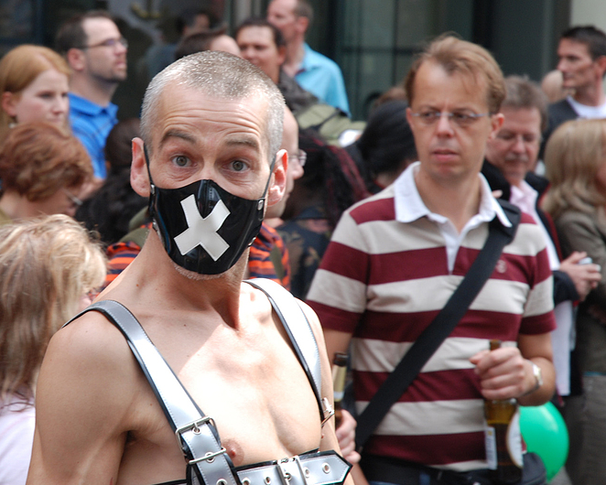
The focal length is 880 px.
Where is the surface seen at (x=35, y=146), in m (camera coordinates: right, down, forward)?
(-1.17, -0.42, 3.83)

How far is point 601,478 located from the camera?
4827mm

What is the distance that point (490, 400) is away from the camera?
3093 millimetres

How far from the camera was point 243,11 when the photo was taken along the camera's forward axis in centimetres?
893

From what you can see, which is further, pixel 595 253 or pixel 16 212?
pixel 595 253

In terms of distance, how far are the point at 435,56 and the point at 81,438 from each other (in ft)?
7.27

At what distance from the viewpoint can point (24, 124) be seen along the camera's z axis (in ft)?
13.2

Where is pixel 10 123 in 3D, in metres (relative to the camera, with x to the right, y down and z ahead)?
(-1.62, -0.66, 4.83)

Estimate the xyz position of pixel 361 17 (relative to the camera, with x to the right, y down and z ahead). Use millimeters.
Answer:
(700, -2709, 10589)

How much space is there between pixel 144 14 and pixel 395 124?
5.08 metres

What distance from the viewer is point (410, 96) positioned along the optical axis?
3450mm

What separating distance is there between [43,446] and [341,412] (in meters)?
1.40

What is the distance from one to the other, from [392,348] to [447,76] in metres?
1.03

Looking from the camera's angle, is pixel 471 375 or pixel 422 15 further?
pixel 422 15

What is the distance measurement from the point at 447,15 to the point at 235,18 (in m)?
3.51

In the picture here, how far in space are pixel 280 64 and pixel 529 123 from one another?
2.26 meters

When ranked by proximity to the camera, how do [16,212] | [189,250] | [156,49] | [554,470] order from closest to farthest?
[189,250], [16,212], [554,470], [156,49]

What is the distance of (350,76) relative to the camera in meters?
10.7

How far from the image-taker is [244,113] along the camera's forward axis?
1.80 meters

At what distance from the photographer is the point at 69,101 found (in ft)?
17.9

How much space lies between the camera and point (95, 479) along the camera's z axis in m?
1.56

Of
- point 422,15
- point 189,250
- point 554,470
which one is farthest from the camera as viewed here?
point 422,15

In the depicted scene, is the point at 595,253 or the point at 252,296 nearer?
the point at 252,296
